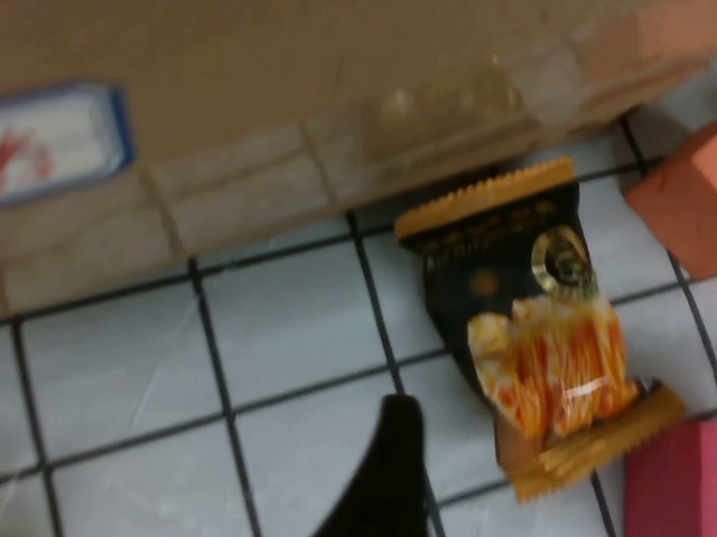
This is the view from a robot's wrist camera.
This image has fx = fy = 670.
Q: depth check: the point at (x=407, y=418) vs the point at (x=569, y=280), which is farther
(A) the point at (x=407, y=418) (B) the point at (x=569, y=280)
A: B
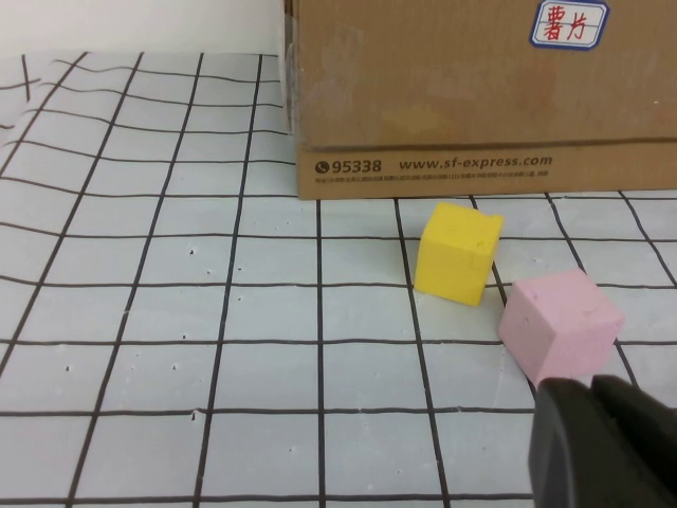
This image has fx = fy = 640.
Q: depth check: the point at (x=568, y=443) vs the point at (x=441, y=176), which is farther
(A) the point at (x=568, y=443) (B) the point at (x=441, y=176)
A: B
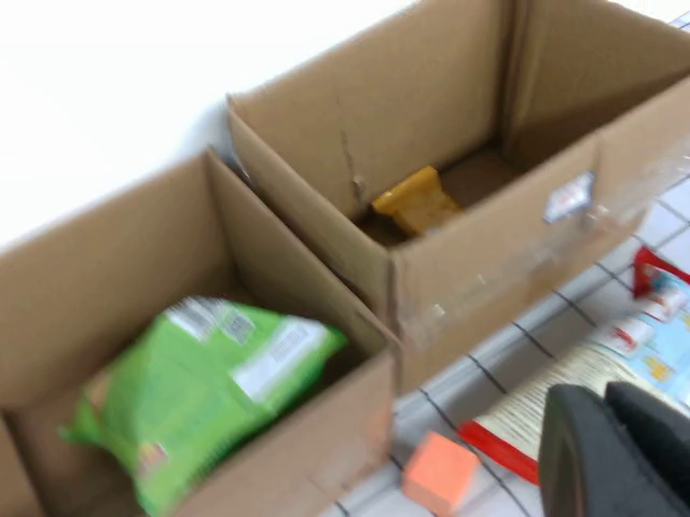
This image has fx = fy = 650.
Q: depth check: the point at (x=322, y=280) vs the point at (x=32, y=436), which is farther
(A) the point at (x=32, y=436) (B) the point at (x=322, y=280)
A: A
